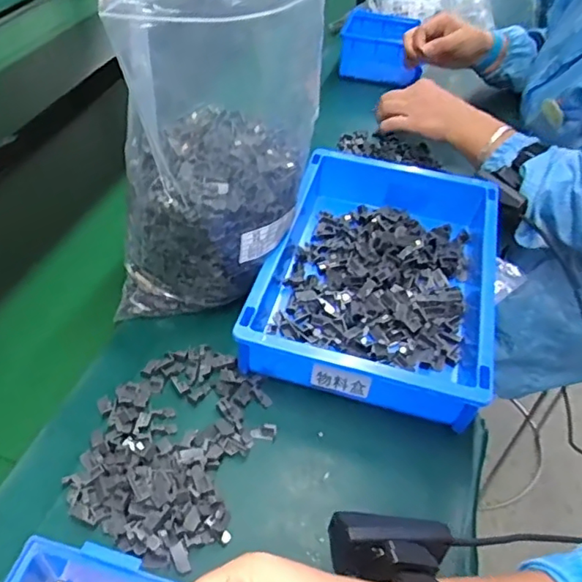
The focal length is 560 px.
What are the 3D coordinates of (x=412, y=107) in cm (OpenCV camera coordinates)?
(15.3, -23.2, 74.6)

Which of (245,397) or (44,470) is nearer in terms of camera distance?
(44,470)

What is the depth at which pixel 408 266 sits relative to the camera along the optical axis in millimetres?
594

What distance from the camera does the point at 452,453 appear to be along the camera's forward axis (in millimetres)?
476

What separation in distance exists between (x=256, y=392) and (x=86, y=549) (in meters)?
0.207

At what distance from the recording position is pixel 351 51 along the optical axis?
957mm

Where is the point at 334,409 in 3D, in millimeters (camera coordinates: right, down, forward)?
(38, 106, 492)

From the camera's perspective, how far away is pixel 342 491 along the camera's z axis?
1.462 feet

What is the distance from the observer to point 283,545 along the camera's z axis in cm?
40.5

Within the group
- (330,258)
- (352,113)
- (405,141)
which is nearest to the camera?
(330,258)

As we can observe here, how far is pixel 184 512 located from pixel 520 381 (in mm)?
660

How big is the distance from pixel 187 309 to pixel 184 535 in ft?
0.757

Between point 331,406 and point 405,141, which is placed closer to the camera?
point 331,406

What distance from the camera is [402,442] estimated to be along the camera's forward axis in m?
0.480

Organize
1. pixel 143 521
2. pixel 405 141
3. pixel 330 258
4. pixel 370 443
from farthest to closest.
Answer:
pixel 405 141 > pixel 330 258 > pixel 370 443 > pixel 143 521

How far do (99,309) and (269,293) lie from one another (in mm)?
207

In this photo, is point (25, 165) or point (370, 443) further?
point (25, 165)

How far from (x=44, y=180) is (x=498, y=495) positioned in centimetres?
115.6

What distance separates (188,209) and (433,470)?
0.967ft

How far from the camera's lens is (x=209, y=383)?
49.8 cm

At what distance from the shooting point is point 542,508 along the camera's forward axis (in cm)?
124.4

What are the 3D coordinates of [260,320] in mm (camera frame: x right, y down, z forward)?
(-30, 29, 534)

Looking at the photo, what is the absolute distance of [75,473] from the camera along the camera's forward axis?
423mm
